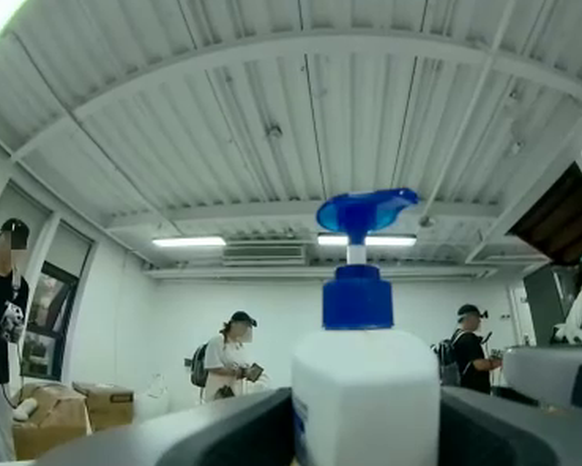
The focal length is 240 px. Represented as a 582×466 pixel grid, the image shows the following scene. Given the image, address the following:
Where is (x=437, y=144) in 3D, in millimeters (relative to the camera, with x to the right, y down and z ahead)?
(1245, -847, 1827)

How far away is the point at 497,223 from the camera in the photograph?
2075 millimetres

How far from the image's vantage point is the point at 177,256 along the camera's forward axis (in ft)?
14.790

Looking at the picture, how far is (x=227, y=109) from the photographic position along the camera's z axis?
1.915 meters

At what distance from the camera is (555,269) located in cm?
139.0

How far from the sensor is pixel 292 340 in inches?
138.89

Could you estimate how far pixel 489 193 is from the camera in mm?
2097

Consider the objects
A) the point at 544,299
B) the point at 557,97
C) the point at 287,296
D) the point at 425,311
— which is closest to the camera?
the point at 557,97

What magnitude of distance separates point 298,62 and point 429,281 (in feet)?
11.699

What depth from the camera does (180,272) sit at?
13.611 feet

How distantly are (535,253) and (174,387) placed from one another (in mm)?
6488

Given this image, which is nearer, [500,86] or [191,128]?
[500,86]

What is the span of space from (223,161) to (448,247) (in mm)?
3279

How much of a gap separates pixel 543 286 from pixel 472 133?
1750 mm

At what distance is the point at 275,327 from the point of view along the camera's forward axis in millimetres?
3695

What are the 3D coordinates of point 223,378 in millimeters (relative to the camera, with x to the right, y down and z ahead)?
(-645, 1205, 1864)

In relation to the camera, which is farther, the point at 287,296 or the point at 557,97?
the point at 287,296
